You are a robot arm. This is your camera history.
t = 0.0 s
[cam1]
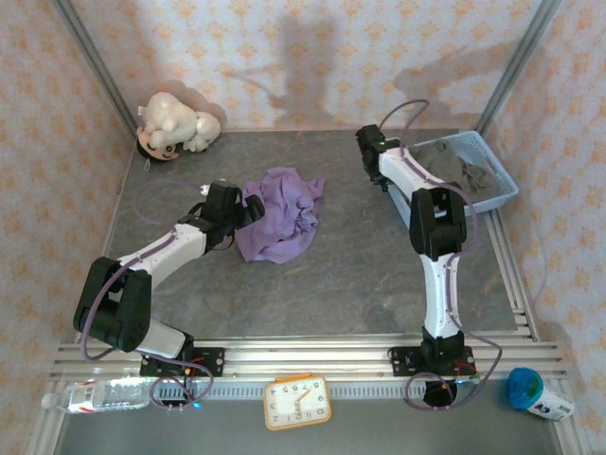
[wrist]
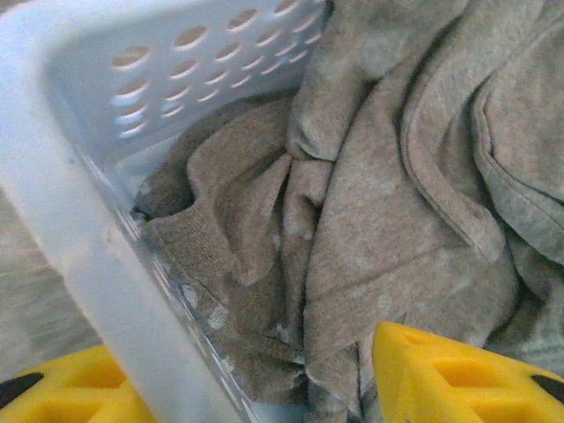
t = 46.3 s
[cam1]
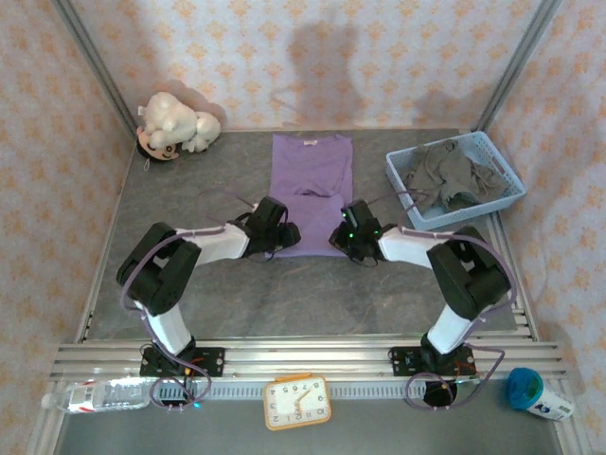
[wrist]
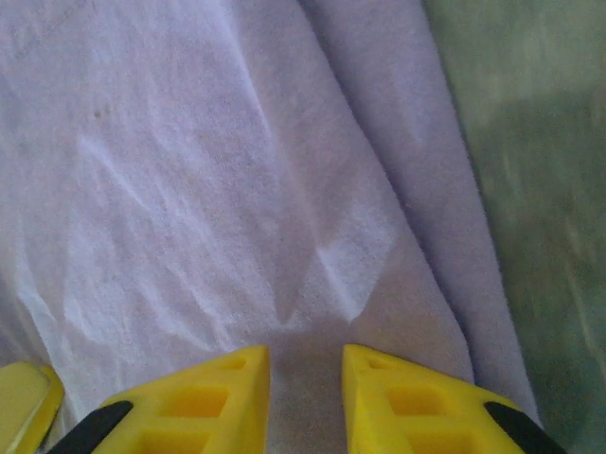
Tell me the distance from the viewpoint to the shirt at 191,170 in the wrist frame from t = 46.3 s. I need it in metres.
0.111 m
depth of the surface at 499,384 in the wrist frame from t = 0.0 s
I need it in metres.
0.063 m
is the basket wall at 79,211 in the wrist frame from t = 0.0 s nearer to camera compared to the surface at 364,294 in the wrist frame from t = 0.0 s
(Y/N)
Y
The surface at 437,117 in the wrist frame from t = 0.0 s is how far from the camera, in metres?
0.136 m
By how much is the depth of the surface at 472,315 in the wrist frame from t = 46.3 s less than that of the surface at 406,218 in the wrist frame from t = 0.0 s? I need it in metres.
0.050 m
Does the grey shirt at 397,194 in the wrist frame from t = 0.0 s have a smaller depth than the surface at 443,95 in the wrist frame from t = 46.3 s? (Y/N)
N
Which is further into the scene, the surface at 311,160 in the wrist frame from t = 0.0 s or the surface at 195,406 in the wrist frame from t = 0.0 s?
the surface at 311,160 in the wrist frame from t = 0.0 s
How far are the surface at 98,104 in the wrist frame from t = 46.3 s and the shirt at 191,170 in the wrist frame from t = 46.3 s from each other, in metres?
0.044 m
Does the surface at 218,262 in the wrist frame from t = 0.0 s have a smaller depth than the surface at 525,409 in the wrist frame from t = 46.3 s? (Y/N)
N
